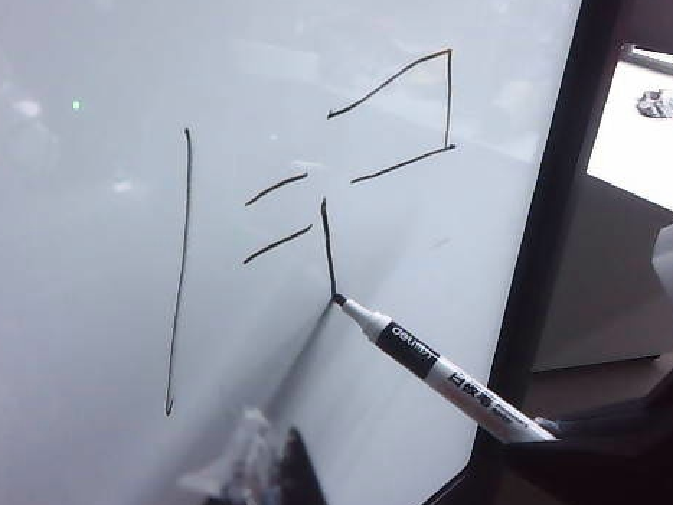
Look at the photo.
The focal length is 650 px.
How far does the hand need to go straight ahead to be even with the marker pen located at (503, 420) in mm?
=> Around 142 mm to go.
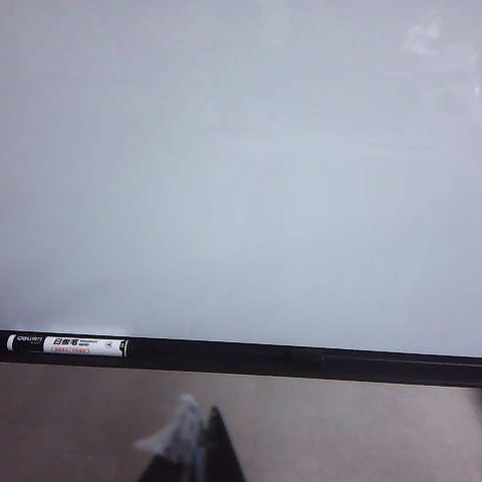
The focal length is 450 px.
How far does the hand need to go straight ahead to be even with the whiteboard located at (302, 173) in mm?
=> Around 297 mm to go.
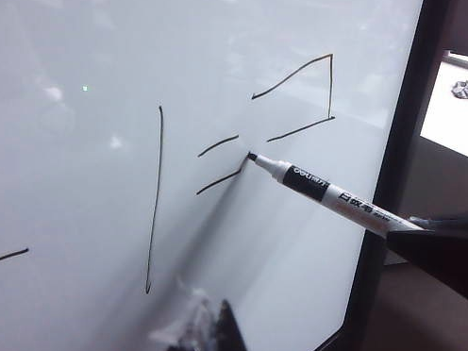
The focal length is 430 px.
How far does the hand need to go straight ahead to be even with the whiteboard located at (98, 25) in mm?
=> Around 127 mm to go.
